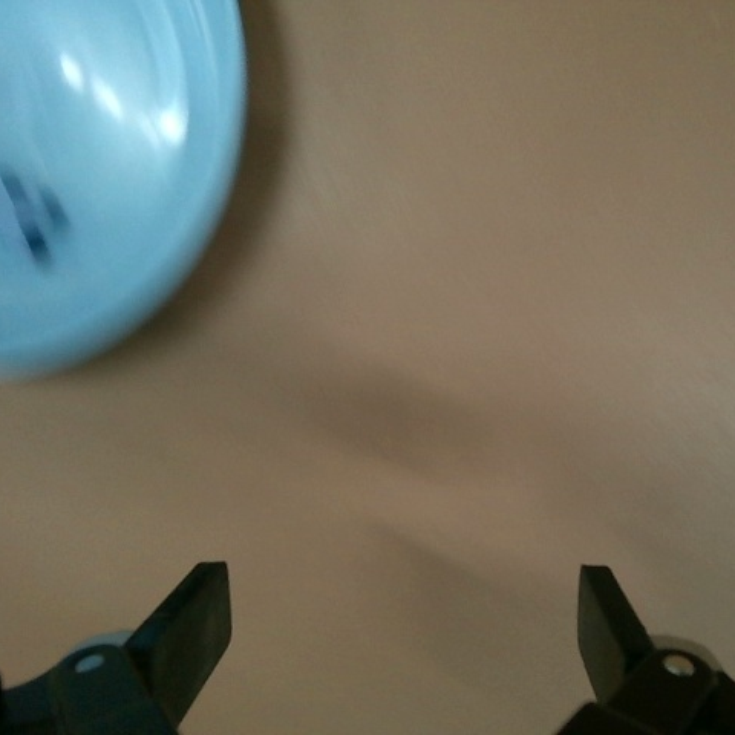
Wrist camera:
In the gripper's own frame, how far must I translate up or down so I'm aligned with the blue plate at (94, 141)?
Shift 14.1 cm up.
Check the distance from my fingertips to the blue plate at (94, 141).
Distance is 19.0 cm.
